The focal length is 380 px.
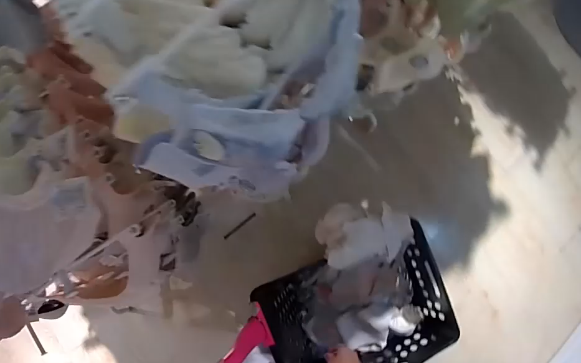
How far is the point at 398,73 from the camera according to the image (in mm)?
756

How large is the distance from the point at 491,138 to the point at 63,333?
192.2 centimetres

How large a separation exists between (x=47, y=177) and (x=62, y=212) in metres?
0.05

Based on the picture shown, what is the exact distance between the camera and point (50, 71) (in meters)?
0.70

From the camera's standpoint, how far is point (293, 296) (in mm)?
1200

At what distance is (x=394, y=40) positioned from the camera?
72.7cm

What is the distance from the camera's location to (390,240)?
0.89 meters

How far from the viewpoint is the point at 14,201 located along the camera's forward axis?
29.4cm

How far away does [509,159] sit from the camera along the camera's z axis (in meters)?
1.39

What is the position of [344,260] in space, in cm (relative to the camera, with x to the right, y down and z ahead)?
(12.7, 18.0, 86.8)

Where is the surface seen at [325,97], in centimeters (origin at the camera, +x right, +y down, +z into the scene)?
(3.8, -8.6, 39.0)

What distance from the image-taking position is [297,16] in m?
0.37

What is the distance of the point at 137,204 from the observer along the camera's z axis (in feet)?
2.30

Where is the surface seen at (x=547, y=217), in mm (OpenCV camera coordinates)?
(1088, 169, 1340)
